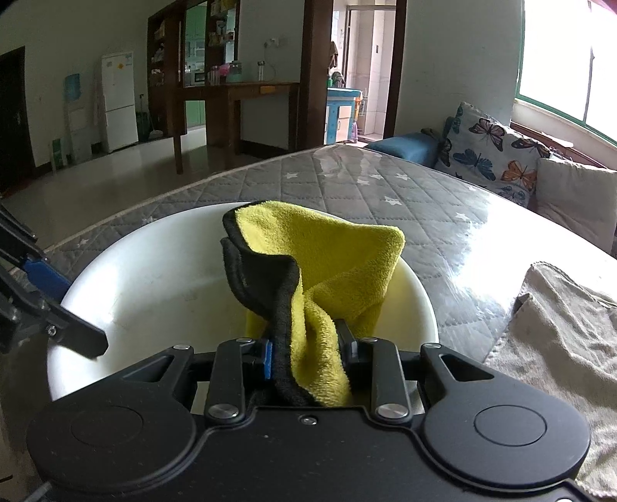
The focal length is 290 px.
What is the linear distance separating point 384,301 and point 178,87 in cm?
430.5

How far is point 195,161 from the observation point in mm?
2624

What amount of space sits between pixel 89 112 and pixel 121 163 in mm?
1217

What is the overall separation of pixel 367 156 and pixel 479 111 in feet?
4.08

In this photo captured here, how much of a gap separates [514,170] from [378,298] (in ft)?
5.17

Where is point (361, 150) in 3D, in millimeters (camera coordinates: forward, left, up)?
(588, -112, 226)

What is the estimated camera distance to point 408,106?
166.7 cm

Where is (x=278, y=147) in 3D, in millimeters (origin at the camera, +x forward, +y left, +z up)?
(2486, 279, 980)

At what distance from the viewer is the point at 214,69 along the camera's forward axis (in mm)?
2030

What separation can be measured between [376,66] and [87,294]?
14.028ft

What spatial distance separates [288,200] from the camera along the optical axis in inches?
13.87

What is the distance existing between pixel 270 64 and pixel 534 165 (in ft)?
7.15

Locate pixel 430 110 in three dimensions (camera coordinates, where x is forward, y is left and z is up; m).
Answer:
(1.584, -0.781, 0.939)

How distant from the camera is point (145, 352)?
6.16 inches

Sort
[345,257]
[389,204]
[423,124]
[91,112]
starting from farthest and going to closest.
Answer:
[91,112] > [423,124] > [389,204] > [345,257]

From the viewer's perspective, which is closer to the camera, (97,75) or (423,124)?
(423,124)

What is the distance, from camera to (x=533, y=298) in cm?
18.8

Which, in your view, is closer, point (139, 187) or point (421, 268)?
point (421, 268)

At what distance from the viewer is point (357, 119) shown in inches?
137.23

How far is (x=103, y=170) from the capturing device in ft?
8.50

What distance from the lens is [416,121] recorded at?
1.67 metres

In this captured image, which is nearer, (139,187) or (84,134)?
(139,187)

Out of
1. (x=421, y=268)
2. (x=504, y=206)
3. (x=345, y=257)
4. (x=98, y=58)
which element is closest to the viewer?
(x=345, y=257)
